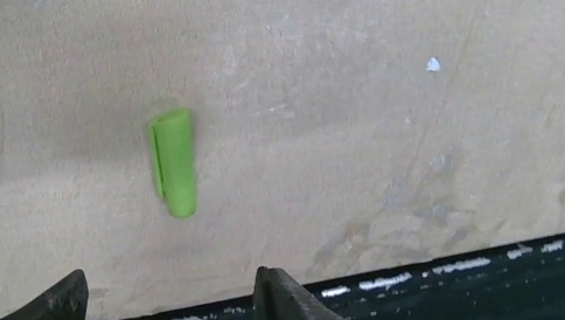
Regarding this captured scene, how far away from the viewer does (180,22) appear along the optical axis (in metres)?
0.165

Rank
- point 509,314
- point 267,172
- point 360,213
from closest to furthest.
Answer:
point 267,172 < point 360,213 < point 509,314

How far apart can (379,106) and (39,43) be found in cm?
12.6

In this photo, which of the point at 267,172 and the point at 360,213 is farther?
the point at 360,213

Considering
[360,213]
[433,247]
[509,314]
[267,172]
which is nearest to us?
[267,172]

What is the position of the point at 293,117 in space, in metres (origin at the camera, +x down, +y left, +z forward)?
(-0.016, -0.004, 0.194)

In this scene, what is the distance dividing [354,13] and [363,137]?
0.160 ft

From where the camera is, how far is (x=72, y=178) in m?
0.178

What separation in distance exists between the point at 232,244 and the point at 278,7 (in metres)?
0.098

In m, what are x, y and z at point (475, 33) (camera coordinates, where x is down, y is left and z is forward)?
(-0.046, -0.070, 0.200)

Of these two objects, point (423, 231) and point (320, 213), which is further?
point (423, 231)

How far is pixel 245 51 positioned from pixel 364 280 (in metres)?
0.128

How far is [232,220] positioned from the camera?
0.207m

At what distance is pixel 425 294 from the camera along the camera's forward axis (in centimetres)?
25.7

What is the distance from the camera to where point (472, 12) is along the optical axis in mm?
196

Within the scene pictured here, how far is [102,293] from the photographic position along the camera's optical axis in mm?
206

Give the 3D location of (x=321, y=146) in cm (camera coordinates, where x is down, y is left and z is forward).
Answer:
(-0.5, -1.5, 20.4)

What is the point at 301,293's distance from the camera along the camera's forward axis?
0.406 feet

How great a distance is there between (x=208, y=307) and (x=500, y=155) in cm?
14.5

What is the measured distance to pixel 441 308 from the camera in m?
0.265

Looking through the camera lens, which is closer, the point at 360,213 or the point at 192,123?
the point at 192,123

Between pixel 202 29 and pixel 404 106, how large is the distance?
0.281 feet

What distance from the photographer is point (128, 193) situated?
7.38 inches
